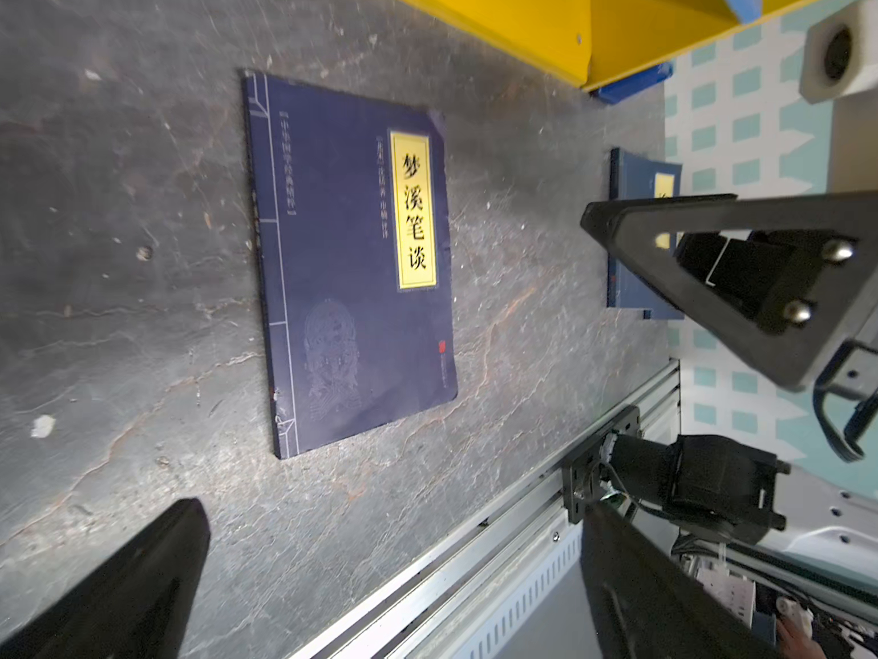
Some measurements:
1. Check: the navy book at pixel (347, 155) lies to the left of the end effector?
Yes.
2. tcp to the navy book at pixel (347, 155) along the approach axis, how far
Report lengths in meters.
Around 0.174 metres.
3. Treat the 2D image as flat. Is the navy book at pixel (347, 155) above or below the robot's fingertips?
Above.
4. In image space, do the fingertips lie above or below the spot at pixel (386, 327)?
Below.
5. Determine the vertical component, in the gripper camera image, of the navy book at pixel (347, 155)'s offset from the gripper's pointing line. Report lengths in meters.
0.061 metres up.
